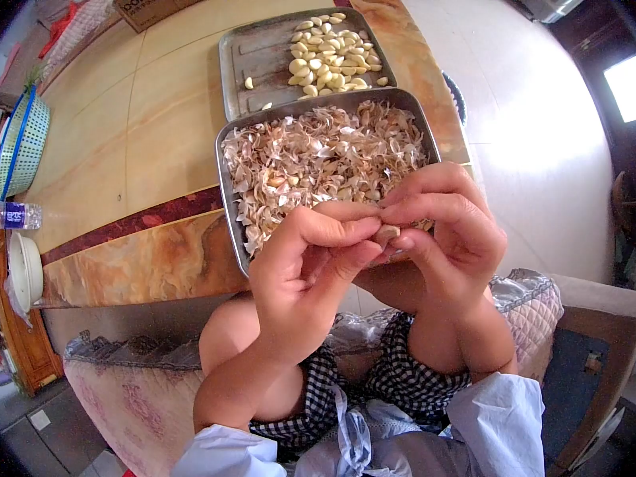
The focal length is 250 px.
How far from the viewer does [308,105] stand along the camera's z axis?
267mm

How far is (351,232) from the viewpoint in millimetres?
112

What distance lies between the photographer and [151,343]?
0.553m

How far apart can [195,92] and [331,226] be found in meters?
0.351

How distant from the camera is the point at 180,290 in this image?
1.005 feet

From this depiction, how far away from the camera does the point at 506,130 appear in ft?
2.434

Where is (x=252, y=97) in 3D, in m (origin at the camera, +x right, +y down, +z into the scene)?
(-0.091, -0.195, 0.291)

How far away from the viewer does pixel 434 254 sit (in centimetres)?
12.4

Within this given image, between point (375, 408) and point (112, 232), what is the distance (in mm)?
525

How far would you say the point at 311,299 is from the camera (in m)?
0.127

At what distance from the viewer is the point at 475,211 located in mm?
106

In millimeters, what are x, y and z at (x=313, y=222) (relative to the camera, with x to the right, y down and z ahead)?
(-2, -7, 111)

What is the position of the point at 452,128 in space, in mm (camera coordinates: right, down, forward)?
(199, -163, 297)

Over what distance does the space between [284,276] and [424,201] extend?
0.078 metres

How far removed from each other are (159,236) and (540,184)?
1343 mm

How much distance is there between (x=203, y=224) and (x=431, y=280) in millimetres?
283

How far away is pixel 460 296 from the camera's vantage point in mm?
132

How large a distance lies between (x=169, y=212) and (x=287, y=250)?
0.273m
